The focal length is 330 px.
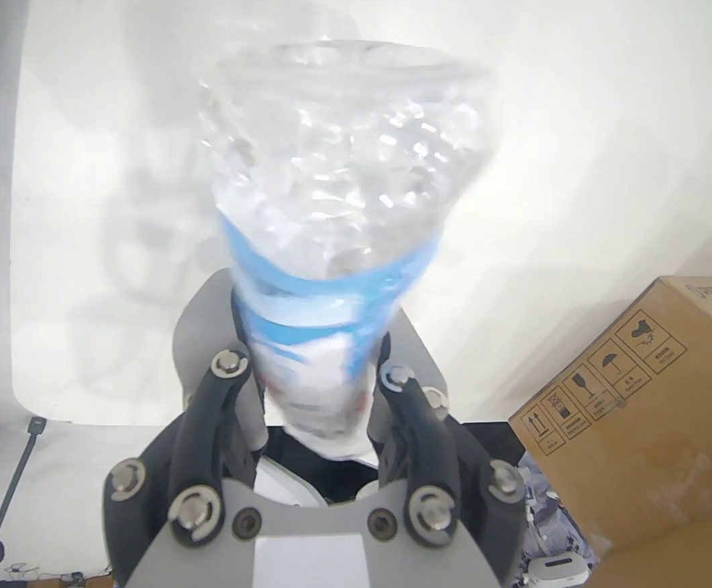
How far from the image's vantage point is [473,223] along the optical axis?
0.547 ft

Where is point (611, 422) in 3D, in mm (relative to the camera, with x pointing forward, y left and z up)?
(318, -245, -123)

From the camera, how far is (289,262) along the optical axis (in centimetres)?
7.4

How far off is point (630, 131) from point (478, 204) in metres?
0.085

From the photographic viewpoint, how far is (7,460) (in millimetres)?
1017

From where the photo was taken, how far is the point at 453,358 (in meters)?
0.264

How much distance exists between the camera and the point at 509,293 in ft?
0.737

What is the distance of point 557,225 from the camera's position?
0.193m

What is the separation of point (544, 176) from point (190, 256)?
16.6cm

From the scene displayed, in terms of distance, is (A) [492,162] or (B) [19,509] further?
(B) [19,509]

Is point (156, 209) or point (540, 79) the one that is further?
point (540, 79)

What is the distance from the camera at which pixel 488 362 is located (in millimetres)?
291

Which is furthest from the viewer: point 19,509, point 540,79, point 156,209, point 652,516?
point 19,509

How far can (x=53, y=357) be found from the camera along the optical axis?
126mm

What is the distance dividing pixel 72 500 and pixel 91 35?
2.023 metres

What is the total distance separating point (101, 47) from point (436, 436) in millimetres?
128

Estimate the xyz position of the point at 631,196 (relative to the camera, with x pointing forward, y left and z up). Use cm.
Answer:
(19.9, -16.3, 5.7)

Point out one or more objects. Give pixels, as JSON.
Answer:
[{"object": "bottle", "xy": [344, 204]}]
